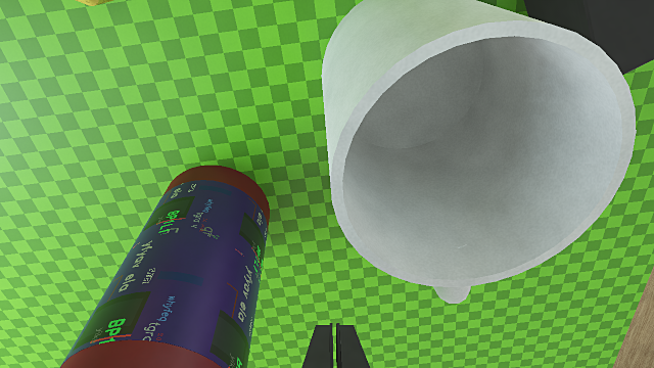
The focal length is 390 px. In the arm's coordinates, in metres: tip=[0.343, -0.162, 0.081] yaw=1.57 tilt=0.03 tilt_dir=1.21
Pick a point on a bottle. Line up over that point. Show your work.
Bottle: pixel (185, 280)
Going straight down, the gripper lands at: (323, 159)
Offset right in the image ~ -0.048 m
Offset up in the image ~ -0.004 m
Image right, in the arm's axes = (cos(yaw), sin(yaw)) = (cos(1.57), sin(1.57)) = (0.001, 1.000)
Image up, in the arm's axes = (-sin(yaw), cos(yaw)) = (-1.000, 0.001)
Move = offset right * image right + offset up * image up = -0.048 * (0.001, 1.000) + (-0.004) * (-1.000, 0.001) = (0.004, -0.048) m
Target = tip + move = (0.343, -0.162) + (0.004, -0.048) = (0.347, -0.210) m
Distance to move = sqrt(0.004**2 + (-0.048)**2) = 0.048 m
Lined up before the move (within 0.02 m)? 0.048 >= 0.02, so no
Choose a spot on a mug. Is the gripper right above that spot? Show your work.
Mug: pixel (468, 139)
Going straight down, the gripper lands at: (323, 159)
Offset right in the image ~ 0.062 m
Offset up in the image ~ 0.019 m
Image right, in the arm's axes = (cos(yaw), sin(yaw)) = (cos(1.57), sin(1.57)) = (0.001, 1.000)
Image up, in the arm's axes = (-sin(yaw), cos(yaw)) = (-1.000, 0.001)
Move = offset right * image right + offset up * image up = 0.062 * (0.001, 1.000) + 0.019 * (-1.000, 0.001) = (-0.019, 0.062) m
Target = tip + move = (0.343, -0.162) + (-0.019, 0.062) = (0.324, -0.100) m
Distance to move = sqrt((-0.019)**2 + 0.062**2) = 0.065 m
Lined up (within 0.02 m)? 0.065 >= 0.02, so no
